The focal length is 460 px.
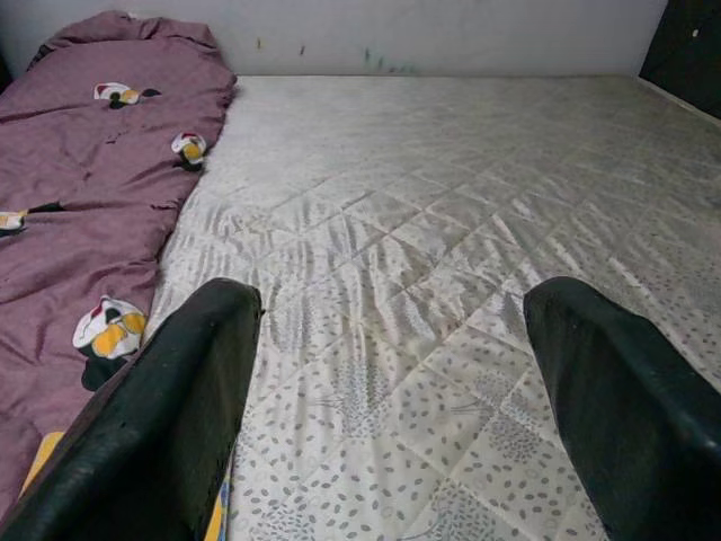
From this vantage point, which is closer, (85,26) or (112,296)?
(112,296)

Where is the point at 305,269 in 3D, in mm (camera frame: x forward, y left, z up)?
(654, 77, -5)

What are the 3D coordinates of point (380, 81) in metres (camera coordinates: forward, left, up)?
(1.298, -0.056, 0.520)

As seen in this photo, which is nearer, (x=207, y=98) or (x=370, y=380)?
(x=370, y=380)

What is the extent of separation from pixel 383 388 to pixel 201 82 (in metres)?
0.906

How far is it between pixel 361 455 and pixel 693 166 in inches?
37.44

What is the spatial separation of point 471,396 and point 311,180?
505mm

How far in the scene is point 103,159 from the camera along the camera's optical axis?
83.1cm

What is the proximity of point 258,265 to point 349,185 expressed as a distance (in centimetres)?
26.7

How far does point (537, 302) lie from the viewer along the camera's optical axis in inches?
4.02

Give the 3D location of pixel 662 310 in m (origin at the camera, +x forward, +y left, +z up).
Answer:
(0.615, -0.404, -0.058)

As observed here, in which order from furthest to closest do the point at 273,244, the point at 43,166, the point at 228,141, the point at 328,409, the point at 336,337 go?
the point at 228,141
the point at 43,166
the point at 273,244
the point at 336,337
the point at 328,409

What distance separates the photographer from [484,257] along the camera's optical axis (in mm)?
688

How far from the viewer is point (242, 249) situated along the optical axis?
26.95 inches

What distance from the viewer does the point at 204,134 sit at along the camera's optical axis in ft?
3.095

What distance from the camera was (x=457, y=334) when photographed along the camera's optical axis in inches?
22.44

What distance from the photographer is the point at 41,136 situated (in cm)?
88.8

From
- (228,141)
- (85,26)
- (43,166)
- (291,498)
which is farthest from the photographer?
(85,26)

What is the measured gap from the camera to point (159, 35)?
1.174 meters

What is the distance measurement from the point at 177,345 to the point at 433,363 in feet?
1.599

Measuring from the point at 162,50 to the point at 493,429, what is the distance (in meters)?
1.152

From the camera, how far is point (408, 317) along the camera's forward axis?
1.935 ft

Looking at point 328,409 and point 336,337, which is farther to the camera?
point 336,337
